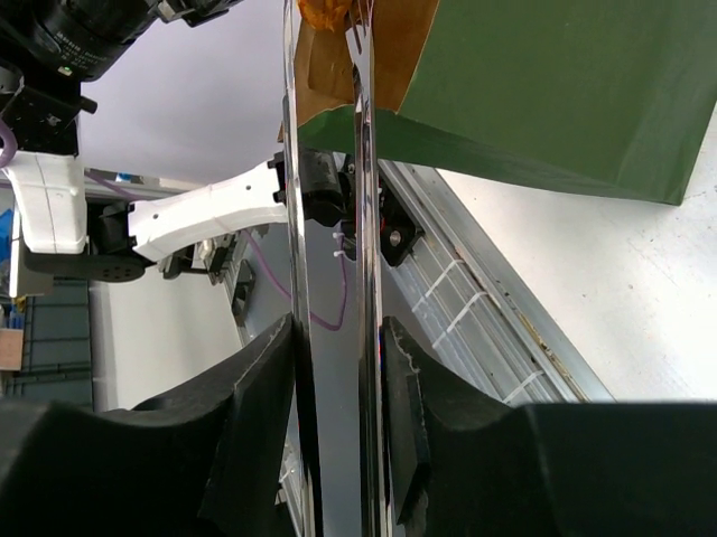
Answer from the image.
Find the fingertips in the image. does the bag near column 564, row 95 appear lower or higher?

Higher.

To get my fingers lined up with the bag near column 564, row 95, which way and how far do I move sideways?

Right: 3.9 inches.

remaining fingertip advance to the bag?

Around 4.3 inches.

